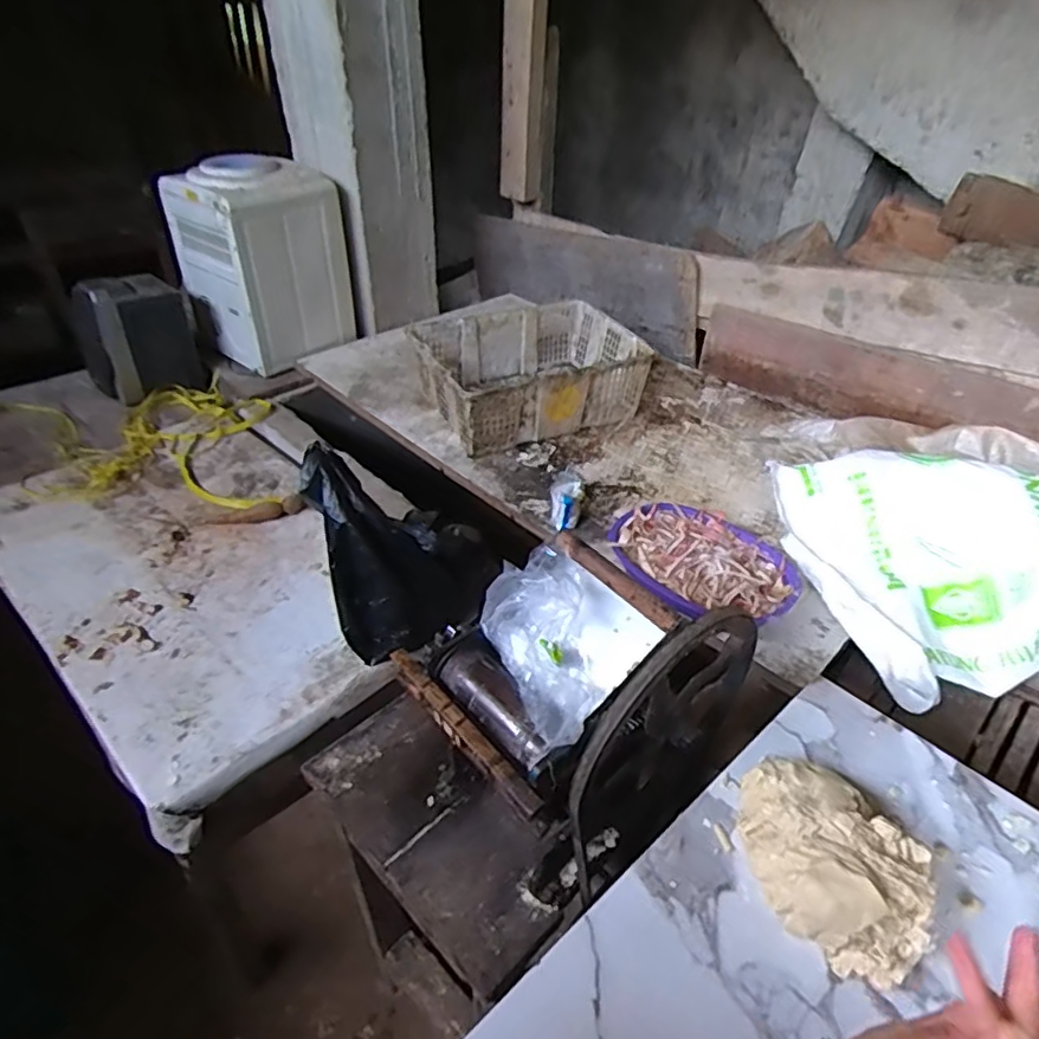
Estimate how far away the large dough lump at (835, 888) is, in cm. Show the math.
Opposite edges: (740, 787), (930, 948)
Actual span ≈ 19.5 cm
Span in pixels = √((930 − 740)² + (948 − 787)²) = 249 px
Focal length ≈ 660 px
Distance = focal length × actual span ÷ span in pixels = 660 × 19.5 ÷ 249 = 51.7 cm
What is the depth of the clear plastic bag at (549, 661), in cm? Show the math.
Opposite edges: (499, 576), (580, 734)
Actual span ≈ 17.9 cm
Span in pixels = √((580 − 499)² + (734 − 576)²) = 178 px
Distance = focal length × actual span ÷ span in pixels = 660 × 17.9 ÷ 178 = 66.4 cm
